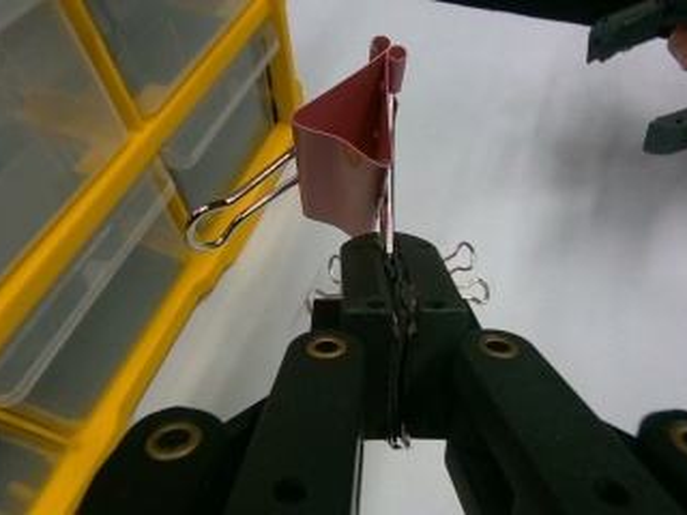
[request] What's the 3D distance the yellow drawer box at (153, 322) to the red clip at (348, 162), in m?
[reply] About 0.186m, straight-line.
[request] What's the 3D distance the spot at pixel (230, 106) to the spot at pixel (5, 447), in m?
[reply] About 0.186m, straight-line.
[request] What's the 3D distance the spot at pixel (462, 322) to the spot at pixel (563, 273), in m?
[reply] About 0.250m, straight-line.
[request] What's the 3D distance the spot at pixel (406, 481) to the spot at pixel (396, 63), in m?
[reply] About 0.203m, straight-line.
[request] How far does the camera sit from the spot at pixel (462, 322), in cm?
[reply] The depth is 8.0cm.
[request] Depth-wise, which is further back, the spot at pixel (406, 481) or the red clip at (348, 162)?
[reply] The farther one is the spot at pixel (406, 481).
